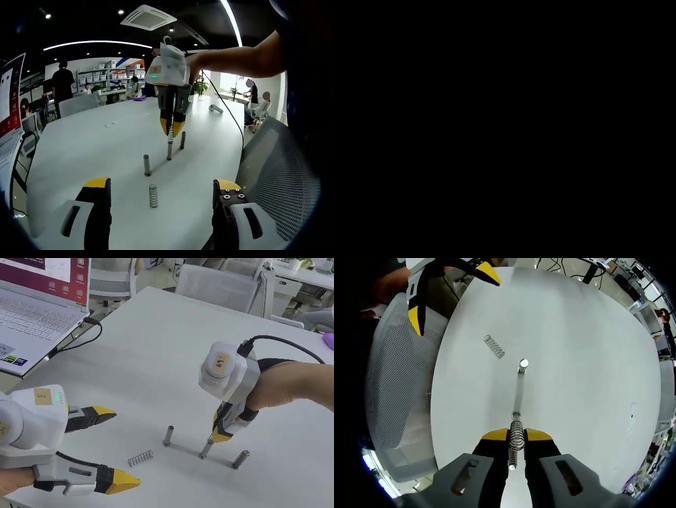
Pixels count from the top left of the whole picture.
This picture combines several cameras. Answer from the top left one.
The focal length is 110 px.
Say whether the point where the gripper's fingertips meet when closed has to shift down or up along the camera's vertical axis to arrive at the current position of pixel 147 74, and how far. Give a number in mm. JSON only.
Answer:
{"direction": "up", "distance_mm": 159}

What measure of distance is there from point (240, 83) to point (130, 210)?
13.900ft

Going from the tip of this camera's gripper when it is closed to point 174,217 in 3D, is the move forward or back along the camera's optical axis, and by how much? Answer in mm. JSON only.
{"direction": "forward", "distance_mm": 38}

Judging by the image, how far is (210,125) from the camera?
1.906 feet

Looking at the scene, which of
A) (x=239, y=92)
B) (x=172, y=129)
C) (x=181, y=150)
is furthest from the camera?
(x=239, y=92)

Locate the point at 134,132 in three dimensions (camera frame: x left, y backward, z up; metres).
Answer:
(0.131, -0.474, -0.013)

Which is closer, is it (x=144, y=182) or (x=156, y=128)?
(x=144, y=182)

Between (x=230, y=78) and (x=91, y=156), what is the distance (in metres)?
5.58

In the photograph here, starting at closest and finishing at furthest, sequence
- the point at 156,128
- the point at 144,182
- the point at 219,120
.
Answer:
1. the point at 144,182
2. the point at 156,128
3. the point at 219,120

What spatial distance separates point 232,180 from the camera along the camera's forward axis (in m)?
0.22

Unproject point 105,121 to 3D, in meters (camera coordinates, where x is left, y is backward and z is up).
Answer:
(0.362, -0.615, 0.053)

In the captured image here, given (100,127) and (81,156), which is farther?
(100,127)

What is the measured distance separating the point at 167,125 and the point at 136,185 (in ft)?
0.53

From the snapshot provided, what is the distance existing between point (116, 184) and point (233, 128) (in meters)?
0.61

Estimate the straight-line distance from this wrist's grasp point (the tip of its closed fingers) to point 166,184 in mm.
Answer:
133

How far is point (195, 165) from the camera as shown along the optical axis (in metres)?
0.29

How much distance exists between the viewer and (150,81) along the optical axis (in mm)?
184

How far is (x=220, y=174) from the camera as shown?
250 millimetres

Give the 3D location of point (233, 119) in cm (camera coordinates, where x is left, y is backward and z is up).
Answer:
(-50.9, -69.2, 7.5)

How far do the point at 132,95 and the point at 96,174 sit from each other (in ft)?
9.06

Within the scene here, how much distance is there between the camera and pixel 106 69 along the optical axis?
14.861ft

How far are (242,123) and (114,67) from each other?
617.1cm

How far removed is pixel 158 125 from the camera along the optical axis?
55.1 centimetres

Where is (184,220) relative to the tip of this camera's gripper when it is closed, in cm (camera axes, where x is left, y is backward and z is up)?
(-3.4, -3.0, -10.5)

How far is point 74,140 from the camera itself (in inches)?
14.97

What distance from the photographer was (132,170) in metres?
0.27

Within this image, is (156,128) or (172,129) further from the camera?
(156,128)
